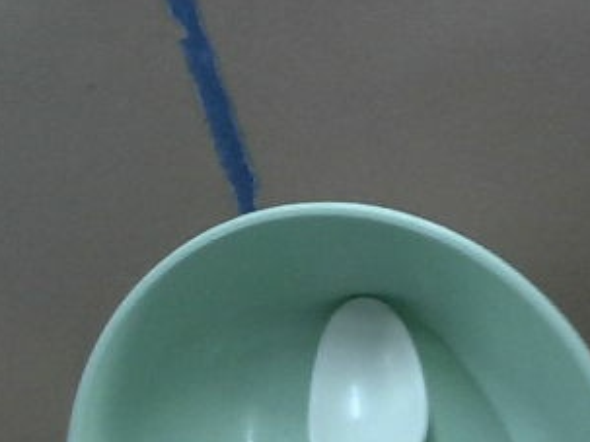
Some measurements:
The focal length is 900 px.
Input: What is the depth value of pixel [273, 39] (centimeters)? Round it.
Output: 27
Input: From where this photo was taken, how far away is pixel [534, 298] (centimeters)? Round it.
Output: 20
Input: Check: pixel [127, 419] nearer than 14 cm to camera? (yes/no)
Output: no
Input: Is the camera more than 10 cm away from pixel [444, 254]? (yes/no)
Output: yes
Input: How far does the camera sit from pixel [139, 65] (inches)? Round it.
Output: 11
